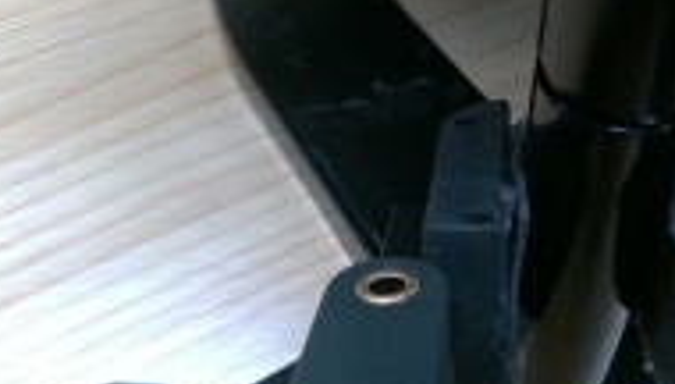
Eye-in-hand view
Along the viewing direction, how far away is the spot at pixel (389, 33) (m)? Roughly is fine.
0.17
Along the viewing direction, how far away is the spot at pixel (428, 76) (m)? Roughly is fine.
0.16
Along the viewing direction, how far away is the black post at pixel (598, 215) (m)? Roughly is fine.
0.08
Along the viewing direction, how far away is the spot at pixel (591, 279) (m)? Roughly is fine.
0.09
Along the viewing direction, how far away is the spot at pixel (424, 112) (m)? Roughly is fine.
0.16
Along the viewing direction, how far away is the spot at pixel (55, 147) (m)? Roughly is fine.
0.17
